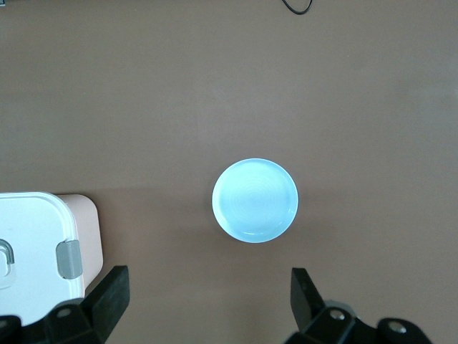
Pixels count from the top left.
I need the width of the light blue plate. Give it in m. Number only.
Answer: 0.18
